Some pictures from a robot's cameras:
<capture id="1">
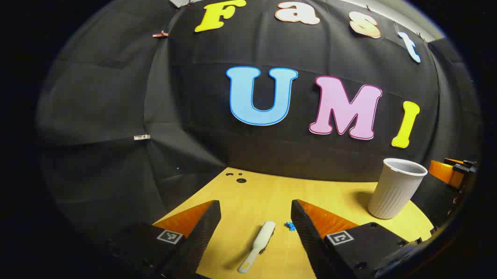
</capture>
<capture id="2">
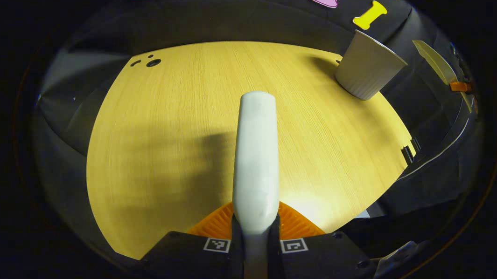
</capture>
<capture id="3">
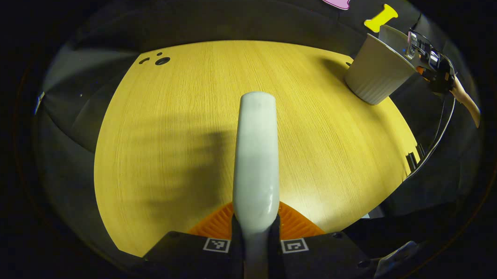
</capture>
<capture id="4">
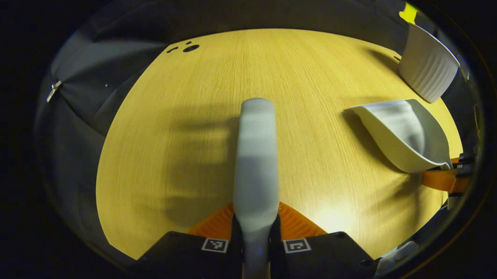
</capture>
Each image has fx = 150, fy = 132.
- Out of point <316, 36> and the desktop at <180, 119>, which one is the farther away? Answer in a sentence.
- Point <316, 36> is further away.
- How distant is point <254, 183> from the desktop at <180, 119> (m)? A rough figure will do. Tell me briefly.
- ~0.17 metres
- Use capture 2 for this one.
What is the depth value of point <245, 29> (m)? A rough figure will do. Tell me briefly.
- Maybe 0.41 metres.
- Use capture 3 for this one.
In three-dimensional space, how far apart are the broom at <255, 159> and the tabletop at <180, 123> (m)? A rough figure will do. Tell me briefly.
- Best guess: 0.22 metres.
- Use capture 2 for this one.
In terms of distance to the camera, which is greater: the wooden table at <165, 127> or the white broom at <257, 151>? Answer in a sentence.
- The wooden table is farther.
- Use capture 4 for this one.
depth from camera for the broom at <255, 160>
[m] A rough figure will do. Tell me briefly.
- Approximately 0.12 metres.
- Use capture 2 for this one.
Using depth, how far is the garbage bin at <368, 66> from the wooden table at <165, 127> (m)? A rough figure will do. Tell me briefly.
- roughly 0.55 metres
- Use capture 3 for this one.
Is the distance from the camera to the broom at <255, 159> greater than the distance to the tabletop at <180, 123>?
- No.
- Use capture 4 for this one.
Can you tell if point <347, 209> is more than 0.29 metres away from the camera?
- No.
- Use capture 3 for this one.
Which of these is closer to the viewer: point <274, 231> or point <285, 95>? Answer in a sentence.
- Point <274, 231> is the nearer one.
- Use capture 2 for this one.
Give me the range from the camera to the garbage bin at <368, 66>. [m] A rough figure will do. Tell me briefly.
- Close to 0.28 metres.
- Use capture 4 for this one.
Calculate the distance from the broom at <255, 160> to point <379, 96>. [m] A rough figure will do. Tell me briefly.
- 0.29 metres
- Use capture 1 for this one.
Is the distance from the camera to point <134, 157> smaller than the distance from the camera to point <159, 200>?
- Yes.
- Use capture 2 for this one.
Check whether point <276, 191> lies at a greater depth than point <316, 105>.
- No.
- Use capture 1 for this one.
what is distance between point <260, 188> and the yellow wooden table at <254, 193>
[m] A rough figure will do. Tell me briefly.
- 0.05 metres
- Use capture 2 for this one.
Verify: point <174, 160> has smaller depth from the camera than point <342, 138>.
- Yes.
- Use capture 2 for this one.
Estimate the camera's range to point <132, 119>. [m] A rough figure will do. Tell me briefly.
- Looks like 0.25 metres.
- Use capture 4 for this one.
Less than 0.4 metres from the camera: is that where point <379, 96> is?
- Yes.
